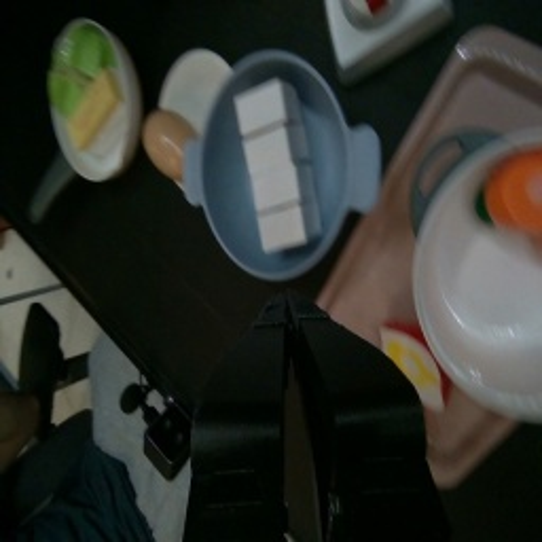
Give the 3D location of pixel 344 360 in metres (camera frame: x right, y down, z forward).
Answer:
(0.019, 0.018, 0.088)

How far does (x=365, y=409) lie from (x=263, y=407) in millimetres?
22

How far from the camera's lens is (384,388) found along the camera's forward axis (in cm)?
7.6

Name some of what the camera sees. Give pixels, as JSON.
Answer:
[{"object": "green plate", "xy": [109, 155]}, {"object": "white bowl", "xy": [498, 255]}]

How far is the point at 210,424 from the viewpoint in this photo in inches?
2.82

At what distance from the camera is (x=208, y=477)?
0.232 ft

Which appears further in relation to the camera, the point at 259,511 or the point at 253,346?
the point at 253,346

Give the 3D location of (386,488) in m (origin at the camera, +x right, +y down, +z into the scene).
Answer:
(0.023, 0.034, 0.068)

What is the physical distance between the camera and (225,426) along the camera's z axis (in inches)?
2.81

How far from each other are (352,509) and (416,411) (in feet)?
0.068

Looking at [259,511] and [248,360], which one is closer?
[259,511]

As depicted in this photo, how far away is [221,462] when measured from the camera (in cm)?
7.1

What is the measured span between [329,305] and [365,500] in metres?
0.239

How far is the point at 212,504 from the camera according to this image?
2.64 inches

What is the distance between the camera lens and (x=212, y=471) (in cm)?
7.1

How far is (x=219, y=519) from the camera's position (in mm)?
65
